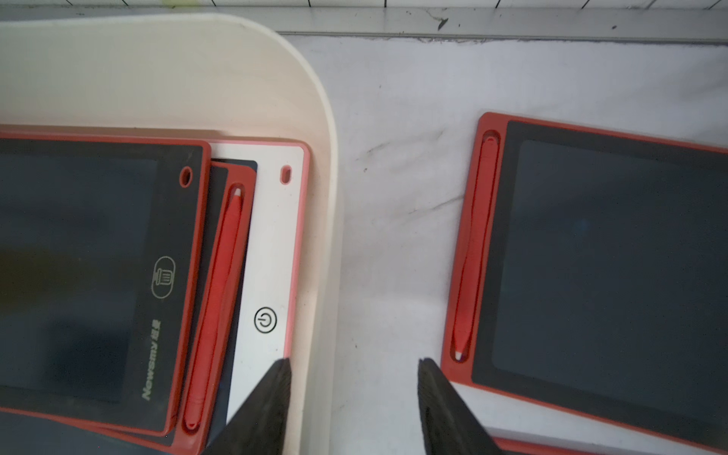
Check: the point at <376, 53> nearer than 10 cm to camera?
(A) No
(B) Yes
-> (A) No
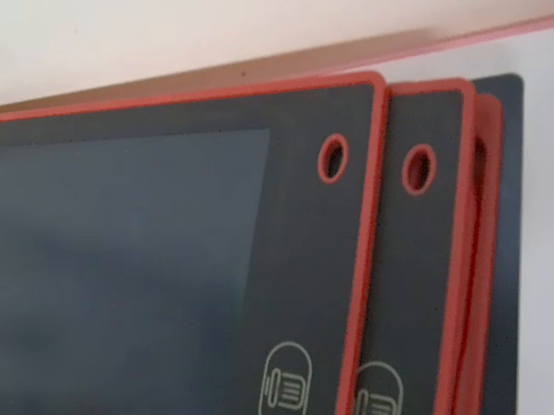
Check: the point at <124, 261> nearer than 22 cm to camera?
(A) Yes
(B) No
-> (A) Yes
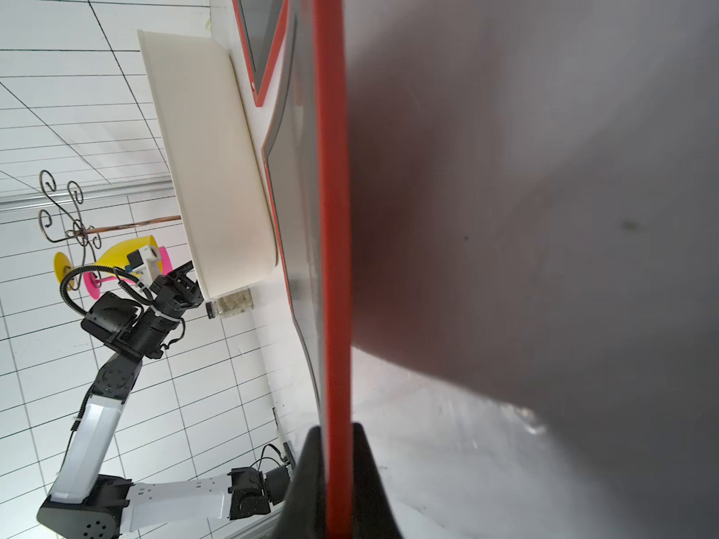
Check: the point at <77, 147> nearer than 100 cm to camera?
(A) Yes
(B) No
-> (A) Yes
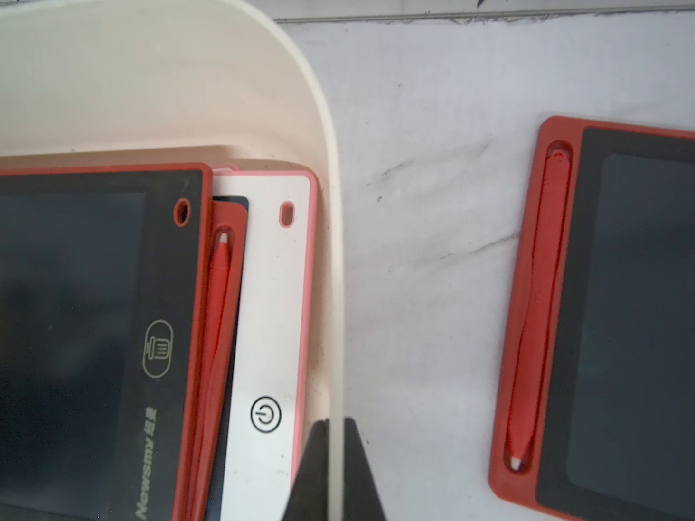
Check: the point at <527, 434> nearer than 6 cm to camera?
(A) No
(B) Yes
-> (A) No
